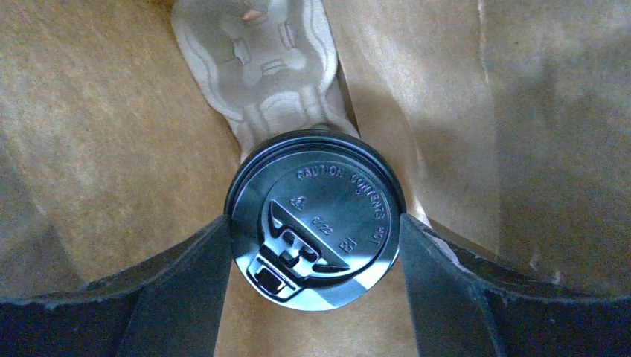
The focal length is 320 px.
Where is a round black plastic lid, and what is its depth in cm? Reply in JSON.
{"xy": [316, 204], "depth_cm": 14.0}
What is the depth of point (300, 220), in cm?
14.1
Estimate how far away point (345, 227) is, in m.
0.140
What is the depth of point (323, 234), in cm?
14.1
